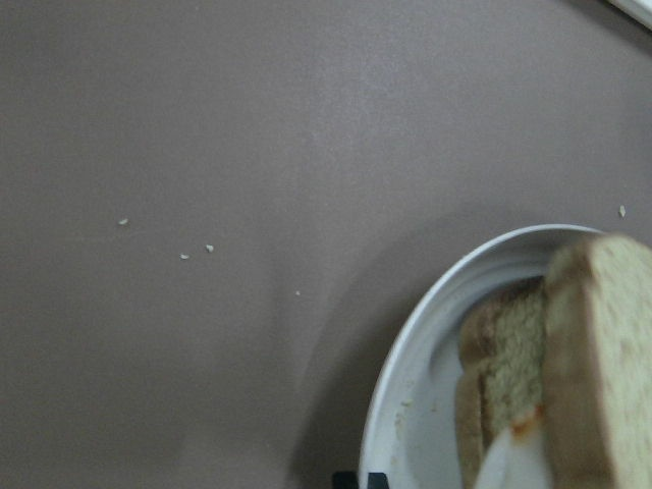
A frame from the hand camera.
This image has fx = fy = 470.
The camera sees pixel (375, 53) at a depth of 20 centimeters.
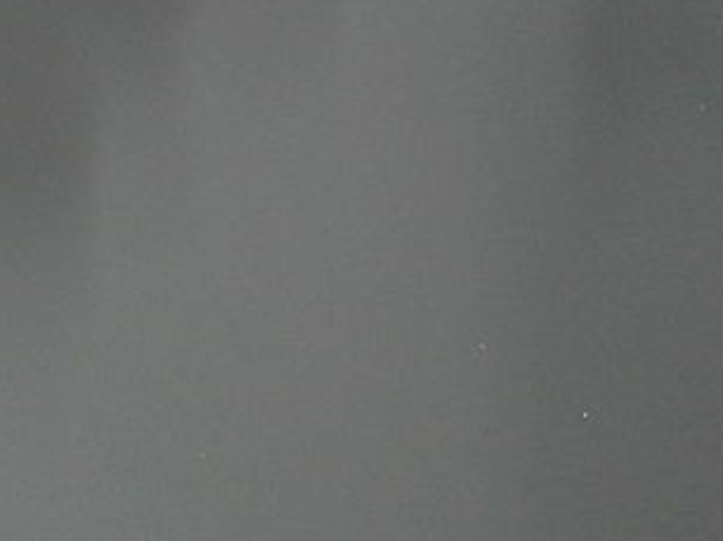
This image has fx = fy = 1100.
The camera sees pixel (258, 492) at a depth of 37 centimeters.
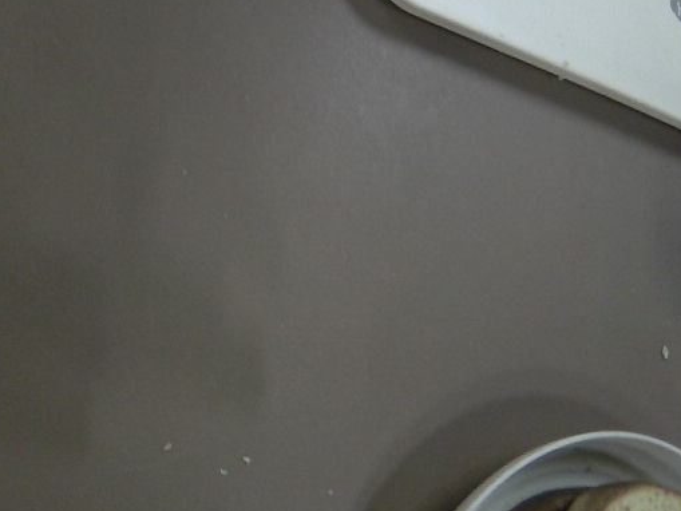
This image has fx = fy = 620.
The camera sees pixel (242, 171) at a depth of 24 centimeters.
